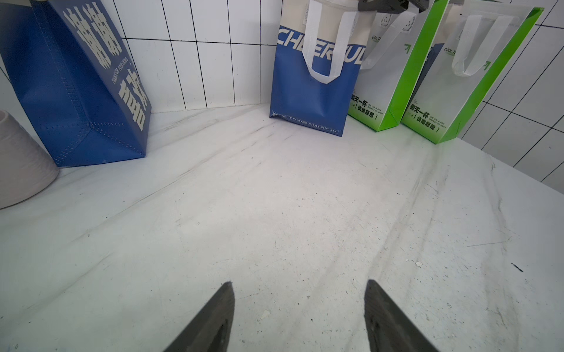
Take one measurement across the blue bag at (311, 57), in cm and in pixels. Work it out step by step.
Actual span ~ 18.2 cm
Endpoints: (276, 48), (358, 71)
Span in the image = sqrt((358 - 276)**2 + (71 - 48)**2) = 85 px
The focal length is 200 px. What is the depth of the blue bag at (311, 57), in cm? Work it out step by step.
Distance = focal length * actual span / span in the image = 200 * 18.2 / 85 = 42.8 cm
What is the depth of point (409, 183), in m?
0.379
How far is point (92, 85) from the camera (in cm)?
25.9
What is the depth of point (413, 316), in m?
0.211
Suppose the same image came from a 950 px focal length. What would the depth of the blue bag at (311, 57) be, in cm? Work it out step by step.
Distance = focal length * actual span / span in the image = 950 * 18.2 / 85 = 203.4 cm
